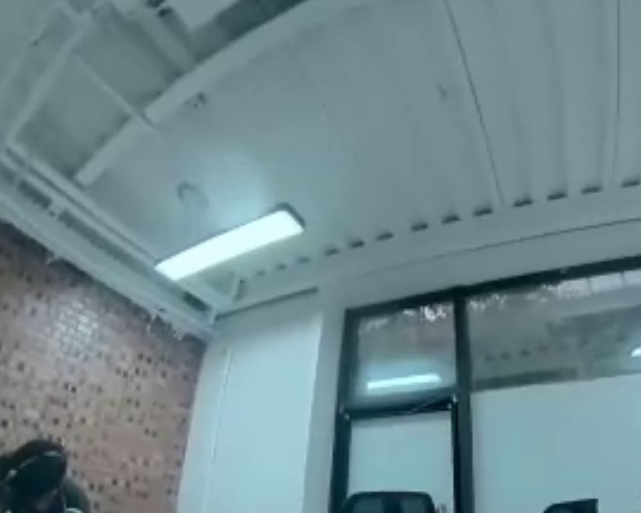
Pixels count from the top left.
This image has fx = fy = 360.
> Which lies at the greater depth: point <409, 476> or point <383, 269>?
point <383, 269>
> Is the camera closer to point <497, 100> than to point <485, 314>?
Yes.
> How far does the camera sit from point <388, 22>? [feet] Just the number.
5.0
